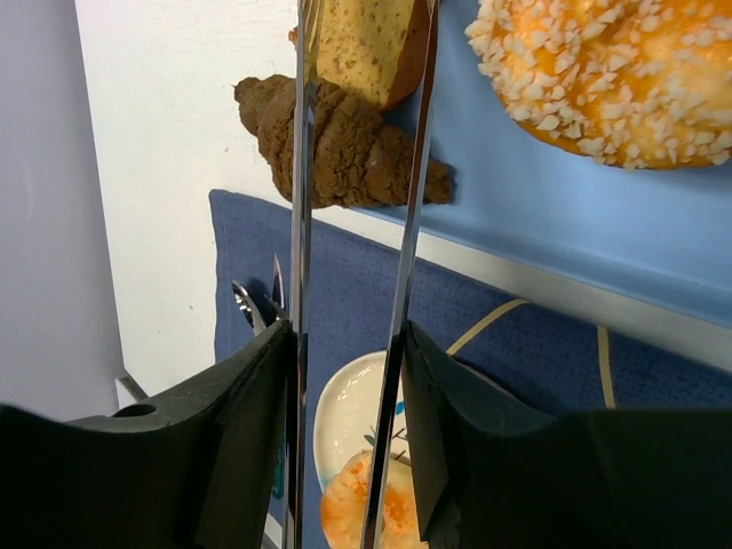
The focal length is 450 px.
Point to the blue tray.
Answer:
[548,219]

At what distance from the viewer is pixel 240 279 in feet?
1.232

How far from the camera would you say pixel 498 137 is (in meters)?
0.196

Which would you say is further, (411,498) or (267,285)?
(267,285)

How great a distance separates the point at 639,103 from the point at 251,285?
316 millimetres

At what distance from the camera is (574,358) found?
7.47 inches

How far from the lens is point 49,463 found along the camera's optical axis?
3.9 cm

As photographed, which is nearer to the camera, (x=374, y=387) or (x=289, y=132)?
(x=289, y=132)

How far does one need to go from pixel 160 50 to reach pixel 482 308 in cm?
37.4

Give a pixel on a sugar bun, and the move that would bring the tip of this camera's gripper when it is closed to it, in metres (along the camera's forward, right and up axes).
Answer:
(606, 70), offset (-0.056, 0.057, 0.061)

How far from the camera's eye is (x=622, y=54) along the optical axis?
0.298ft

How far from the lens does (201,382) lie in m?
0.092

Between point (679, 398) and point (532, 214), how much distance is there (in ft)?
0.294

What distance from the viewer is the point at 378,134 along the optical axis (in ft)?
0.650

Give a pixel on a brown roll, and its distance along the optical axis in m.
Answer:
(343, 143), 0.192 m

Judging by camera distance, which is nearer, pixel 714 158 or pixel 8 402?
pixel 714 158

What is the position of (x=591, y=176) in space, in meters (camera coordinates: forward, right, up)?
(0.173, 0.088, 0.041)

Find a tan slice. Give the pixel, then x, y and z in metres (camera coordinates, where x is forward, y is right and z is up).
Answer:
(360, 53), at (0.206, -0.003, 0.106)

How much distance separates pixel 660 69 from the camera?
88 millimetres

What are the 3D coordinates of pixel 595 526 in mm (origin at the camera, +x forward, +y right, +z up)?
(32, 17, -18)

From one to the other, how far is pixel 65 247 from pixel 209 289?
344 mm
